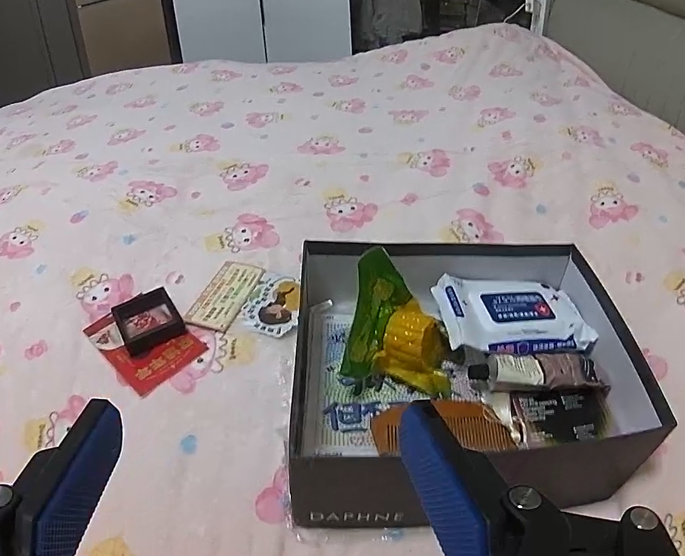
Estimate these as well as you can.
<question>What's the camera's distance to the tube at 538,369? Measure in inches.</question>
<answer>14.7 inches, roughly.</answer>
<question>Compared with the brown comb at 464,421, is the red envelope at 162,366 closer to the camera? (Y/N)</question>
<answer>N</answer>
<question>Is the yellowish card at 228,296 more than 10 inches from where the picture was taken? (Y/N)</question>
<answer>Y</answer>
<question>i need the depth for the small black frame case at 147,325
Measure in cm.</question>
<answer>It's about 47.2 centimeters away.</answer>
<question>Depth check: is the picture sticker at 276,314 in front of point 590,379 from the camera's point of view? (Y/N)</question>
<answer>N</answer>
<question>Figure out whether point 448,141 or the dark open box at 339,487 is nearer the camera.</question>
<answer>The closer one is the dark open box at 339,487.</answer>
